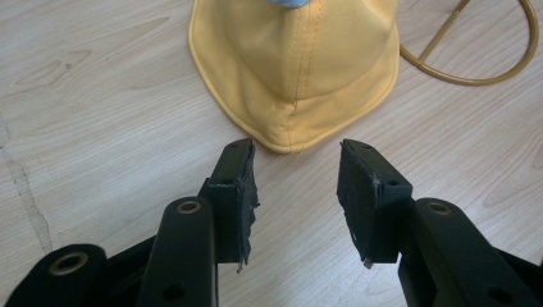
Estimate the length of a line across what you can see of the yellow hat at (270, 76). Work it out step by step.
True span: about 16.0 cm
Opposite edges: (202, 76), (396, 76)
Span in the image = 396 - 202 = 194 px
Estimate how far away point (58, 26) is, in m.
0.239
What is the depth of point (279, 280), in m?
0.190
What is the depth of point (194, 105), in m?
0.224
